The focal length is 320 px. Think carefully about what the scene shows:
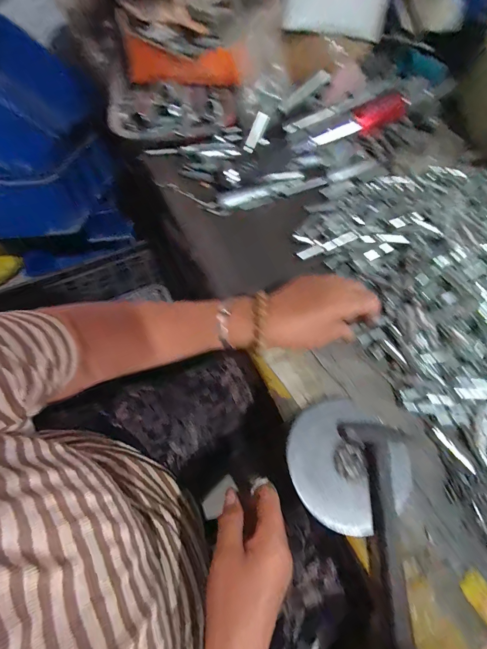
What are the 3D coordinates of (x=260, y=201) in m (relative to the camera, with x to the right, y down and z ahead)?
(0.025, -0.187, 0.477)

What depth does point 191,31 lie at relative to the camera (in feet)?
1.40

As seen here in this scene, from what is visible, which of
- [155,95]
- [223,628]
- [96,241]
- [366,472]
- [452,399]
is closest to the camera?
[223,628]

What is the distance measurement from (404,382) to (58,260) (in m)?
1.15

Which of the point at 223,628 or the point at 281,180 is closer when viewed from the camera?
the point at 223,628

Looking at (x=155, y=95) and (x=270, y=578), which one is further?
(x=155, y=95)

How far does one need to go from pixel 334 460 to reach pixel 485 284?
264 millimetres

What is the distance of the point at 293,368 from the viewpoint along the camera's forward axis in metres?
0.37

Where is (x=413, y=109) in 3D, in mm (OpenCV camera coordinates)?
(269, -341, 500)

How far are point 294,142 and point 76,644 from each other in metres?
0.56

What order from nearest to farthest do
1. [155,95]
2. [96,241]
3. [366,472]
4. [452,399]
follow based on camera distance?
[366,472] < [452,399] < [155,95] < [96,241]

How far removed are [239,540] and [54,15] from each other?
1037 millimetres

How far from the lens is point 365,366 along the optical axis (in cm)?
37.4

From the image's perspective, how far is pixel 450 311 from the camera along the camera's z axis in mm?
353

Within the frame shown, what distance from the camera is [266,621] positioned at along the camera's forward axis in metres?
0.26

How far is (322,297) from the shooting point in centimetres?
34.4

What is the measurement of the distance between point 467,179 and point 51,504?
2.033ft

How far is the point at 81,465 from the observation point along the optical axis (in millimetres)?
285

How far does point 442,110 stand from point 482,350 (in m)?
0.47

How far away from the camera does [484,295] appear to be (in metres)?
0.35

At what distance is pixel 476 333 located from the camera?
13.70 inches

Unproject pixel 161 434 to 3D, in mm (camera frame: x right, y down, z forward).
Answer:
(-114, 153, 438)

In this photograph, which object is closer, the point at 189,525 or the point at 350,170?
the point at 189,525
